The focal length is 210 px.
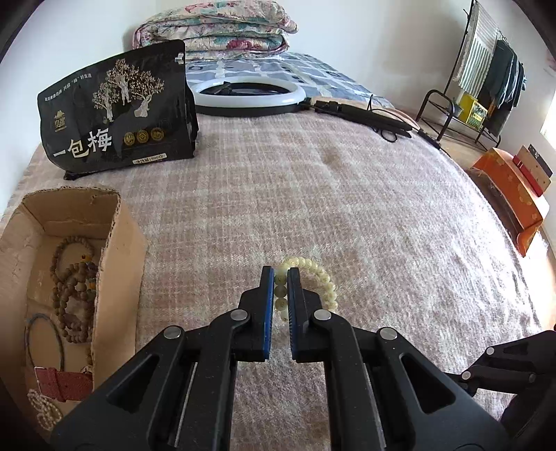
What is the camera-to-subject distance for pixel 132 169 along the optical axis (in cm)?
22.1

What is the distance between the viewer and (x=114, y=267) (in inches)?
3.76

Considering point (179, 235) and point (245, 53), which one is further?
point (245, 53)

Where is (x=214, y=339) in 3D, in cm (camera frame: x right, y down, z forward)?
(-2.2, 4.2, 6.3)

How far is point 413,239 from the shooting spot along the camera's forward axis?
202mm

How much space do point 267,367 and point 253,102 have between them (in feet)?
1.139

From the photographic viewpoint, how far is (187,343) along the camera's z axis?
0.213 feet

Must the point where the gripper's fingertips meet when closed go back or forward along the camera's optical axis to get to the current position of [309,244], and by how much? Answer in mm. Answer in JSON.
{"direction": "forward", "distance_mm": 54}

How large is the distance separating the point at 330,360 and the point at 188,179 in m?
0.218

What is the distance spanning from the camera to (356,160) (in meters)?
0.282

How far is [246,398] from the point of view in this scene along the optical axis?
4.01 inches

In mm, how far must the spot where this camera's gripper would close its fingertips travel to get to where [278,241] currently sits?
55

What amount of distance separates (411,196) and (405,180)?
1.41 inches

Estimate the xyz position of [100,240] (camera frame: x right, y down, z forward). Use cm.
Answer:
(-16.6, 2.0, 14.8)

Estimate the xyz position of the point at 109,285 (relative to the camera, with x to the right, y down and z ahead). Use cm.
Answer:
(-9.4, 3.7, 8.8)

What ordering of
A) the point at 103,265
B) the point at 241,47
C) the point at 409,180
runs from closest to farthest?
1. the point at 103,265
2. the point at 409,180
3. the point at 241,47

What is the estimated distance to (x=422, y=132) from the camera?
402mm

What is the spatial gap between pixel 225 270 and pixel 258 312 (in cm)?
8.5

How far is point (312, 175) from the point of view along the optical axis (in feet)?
0.799

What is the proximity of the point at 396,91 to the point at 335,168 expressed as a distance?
1.894m

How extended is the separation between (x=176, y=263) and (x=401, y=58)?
2061 mm

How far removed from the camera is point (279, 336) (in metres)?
0.133

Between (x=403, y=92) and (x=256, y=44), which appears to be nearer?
(x=256, y=44)

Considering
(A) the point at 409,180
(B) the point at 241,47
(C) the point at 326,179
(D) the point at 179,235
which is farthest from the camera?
(B) the point at 241,47

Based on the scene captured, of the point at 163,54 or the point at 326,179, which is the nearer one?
the point at 163,54

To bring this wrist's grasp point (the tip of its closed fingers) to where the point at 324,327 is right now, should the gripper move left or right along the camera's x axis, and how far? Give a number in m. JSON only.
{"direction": "right", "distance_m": 0.017}

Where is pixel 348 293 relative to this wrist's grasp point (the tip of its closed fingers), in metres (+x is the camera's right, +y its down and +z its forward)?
(0.056, 0.025, 0.028)
